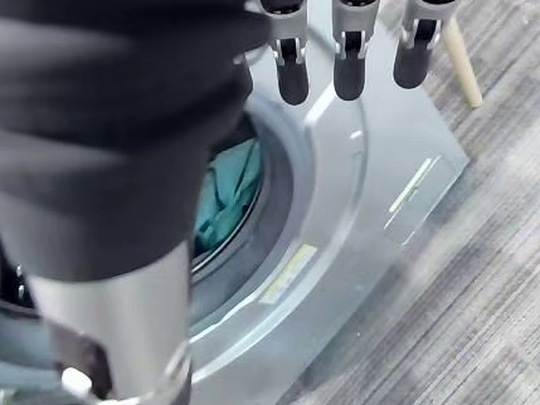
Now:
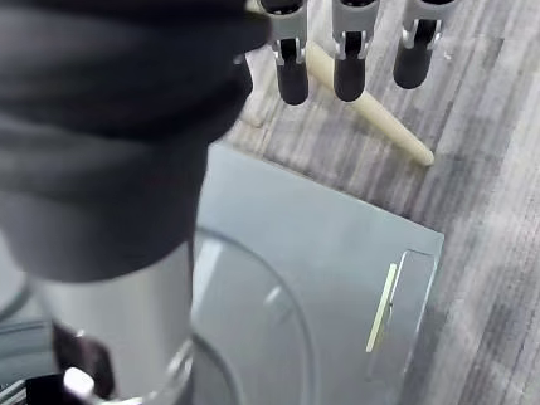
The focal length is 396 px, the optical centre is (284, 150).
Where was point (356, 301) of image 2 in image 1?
[398, 169]
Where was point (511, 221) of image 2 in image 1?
[526, 163]
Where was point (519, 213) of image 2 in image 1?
[535, 158]
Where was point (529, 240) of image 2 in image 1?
[535, 180]
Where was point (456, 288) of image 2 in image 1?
[463, 201]
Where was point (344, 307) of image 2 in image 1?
[389, 169]
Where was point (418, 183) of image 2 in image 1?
[461, 118]
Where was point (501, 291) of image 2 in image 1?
[498, 210]
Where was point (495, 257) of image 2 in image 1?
[503, 186]
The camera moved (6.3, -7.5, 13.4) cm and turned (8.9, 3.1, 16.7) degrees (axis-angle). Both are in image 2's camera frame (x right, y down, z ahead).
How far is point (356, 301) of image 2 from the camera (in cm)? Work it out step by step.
Same point in image 1: (398, 169)
Lens distortion: small
With the camera's turn undone = (398, 169) rotated by (-8.9, -3.1, -16.7) degrees = (386, 199)
Shift in y = 199 − 301 = -102 px
Pixels from centre = 199 − 150 = 49 px
Depth = (focal length × move down − pixels from centre × move ahead) / shift = (396 × (-7.5) − 49 × 13.4) / (-102) = (-2970 − 656.6) / (-102) = -3626.6 / (-102) = 35.6 cm
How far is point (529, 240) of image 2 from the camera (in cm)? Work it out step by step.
Same point in image 1: (535, 180)
Lens distortion: small
With the camera's turn undone = (535, 180) rotated by (-8.9, -3.1, -16.7) degrees = (515, 171)
Shift in y = 171 − 240 = -69 px
Pixels from centre = 171 − 150 = 21 px
Depth = (focal length × move down − pixels from centre × move ahead) / shift = (396 × (-7.5) − 21 × 13.4) / (-69) = (-2970 − 281.4) / (-69) = -3251.4 / (-69) = 47.1 cm
